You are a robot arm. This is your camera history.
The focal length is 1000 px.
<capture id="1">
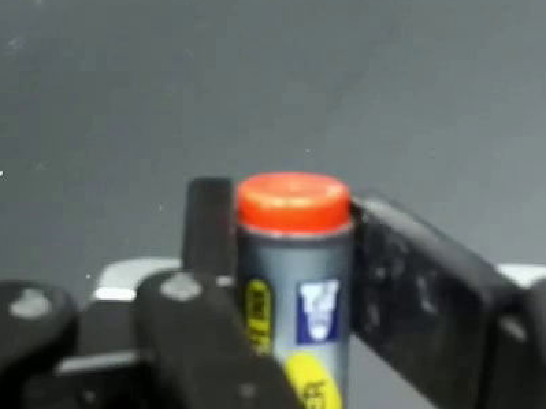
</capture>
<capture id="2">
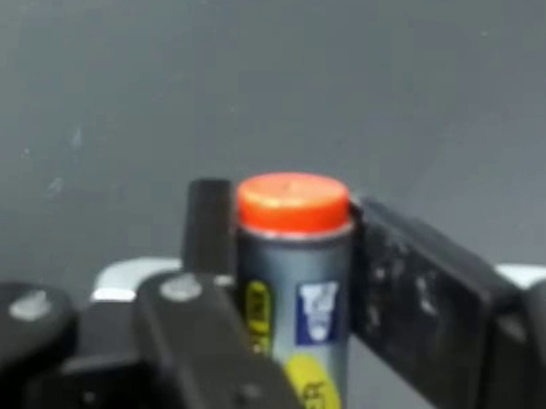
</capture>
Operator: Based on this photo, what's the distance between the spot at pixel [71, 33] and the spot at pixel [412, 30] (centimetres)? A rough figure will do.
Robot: I'd say 17 centimeters.
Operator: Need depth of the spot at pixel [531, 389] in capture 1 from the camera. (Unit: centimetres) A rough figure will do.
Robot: 11 centimeters or so.
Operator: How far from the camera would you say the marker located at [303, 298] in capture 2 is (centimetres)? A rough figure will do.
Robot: It's roughly 13 centimeters from the lens.
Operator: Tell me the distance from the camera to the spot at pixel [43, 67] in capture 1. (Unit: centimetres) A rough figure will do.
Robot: Somewhere near 43 centimeters.
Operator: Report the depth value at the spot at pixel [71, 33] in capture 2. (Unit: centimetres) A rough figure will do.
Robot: 48 centimeters from the camera.
